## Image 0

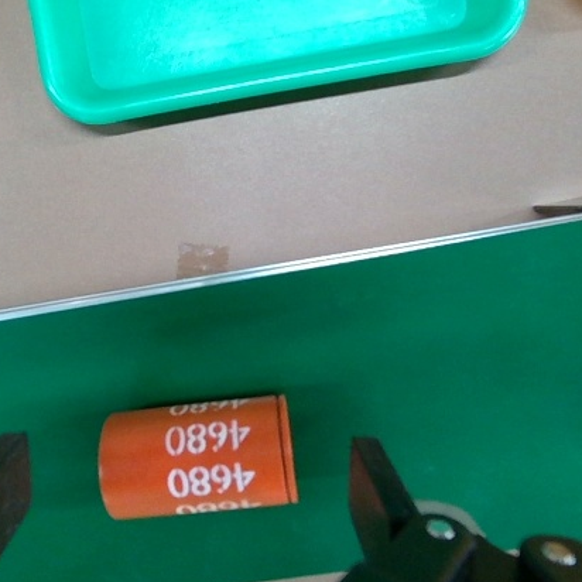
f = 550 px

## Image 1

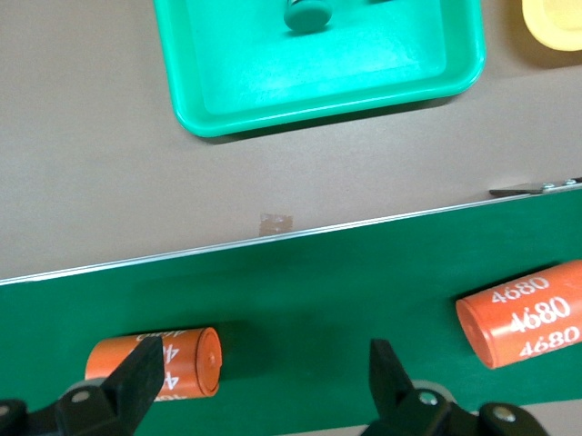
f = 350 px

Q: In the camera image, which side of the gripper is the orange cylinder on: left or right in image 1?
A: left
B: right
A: B
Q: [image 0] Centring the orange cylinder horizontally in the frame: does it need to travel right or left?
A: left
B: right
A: B
